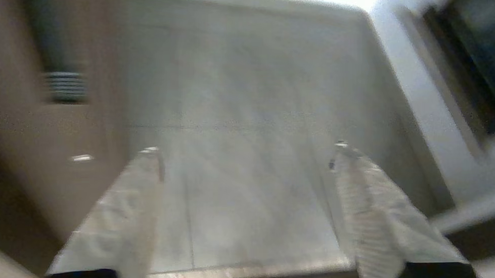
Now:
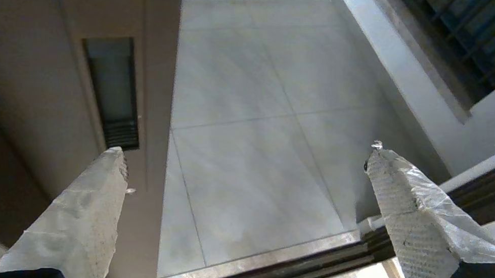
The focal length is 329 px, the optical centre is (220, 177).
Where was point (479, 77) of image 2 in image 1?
out of view
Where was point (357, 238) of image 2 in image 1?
[352, 263]
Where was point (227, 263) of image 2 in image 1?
[215, 268]
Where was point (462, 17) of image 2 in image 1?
[491, 54]
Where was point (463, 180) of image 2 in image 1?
[468, 217]
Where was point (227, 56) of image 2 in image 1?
[246, 62]
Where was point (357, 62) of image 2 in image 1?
[377, 85]
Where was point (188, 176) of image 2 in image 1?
[189, 175]
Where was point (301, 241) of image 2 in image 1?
[294, 257]
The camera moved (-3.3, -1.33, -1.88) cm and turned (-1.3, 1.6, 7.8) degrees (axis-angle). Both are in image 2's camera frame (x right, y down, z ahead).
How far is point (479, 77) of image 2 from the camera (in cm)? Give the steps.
Same point in image 1: out of view, so can't triangulate
Depth by eye ≈ 141.9 cm
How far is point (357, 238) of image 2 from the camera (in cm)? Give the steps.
Same point in image 1: (352, 263)
Lens distortion: small
With the camera's turn undone = (352, 263) rotated by (1.3, -1.6, -7.8) degrees = (351, 236)
Disparity in x = 351 - 357 = -6 px, too small to triangulate
Depth by eye ≈ 139.4 cm
